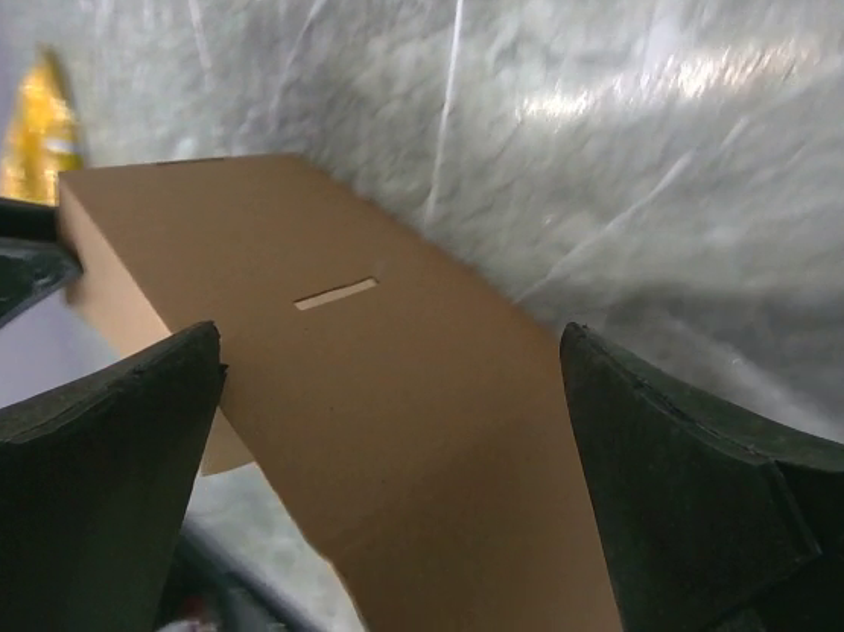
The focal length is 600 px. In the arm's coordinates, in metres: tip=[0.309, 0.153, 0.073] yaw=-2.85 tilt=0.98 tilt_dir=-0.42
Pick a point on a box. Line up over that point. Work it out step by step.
Box: pixel (394, 400)
Where the gripper would land: (547, 283)
Gap right in the image: about 0.005 m (measured parallel to the ground, though from here the point appears left of the landing spot)
Gap up in the image: about -0.014 m
Image right, in the arm's axes = (cos(yaw), sin(yaw)) = (cos(-2.85), sin(-2.85)) = (-0.958, -0.287)
Image up, in the arm's axes = (-sin(yaw), cos(yaw)) = (0.287, -0.958)
Move = gap right * image right + gap up * image up = 0.005 * (-0.958, -0.287) + (-0.014) * (0.287, -0.958) = (-0.009, 0.012) m
Target = tip + move = (0.309, 0.153) + (-0.009, 0.012) = (0.300, 0.165) m
Length of the move = sqrt((-0.009)^2 + 0.012^2) = 0.015 m
Lined up before moving (within 0.02 m)? 0.015 < 0.02, so yes
